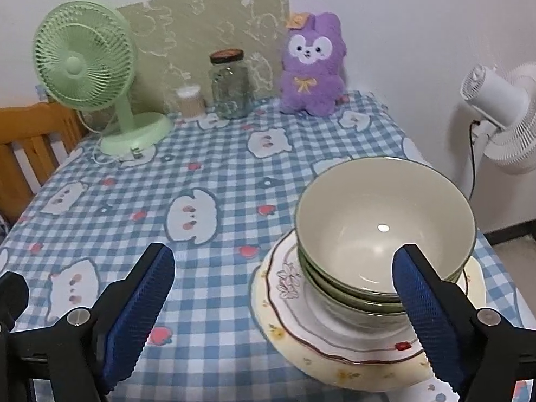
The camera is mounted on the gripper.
closest to lens, the cream plate seen at (337, 353) or the jar seen at (229, 75)	cream plate
closest to lens, the white fan or the bowl seen at (370, 207)	bowl
estimated width of the jar seen at (229, 75) (m)	0.08
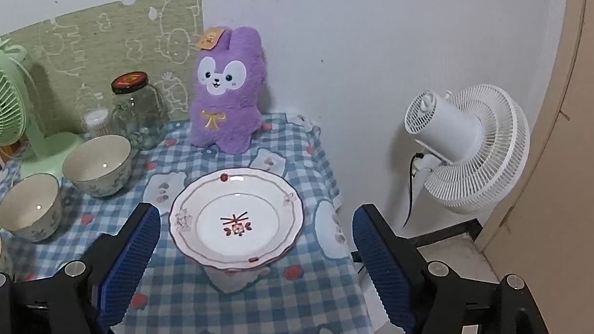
closest to lens, the white plate seen at (235, 219) or the white dish seen at (98, 167)	white plate
estimated width of the white plate seen at (235, 219) (m)	0.17
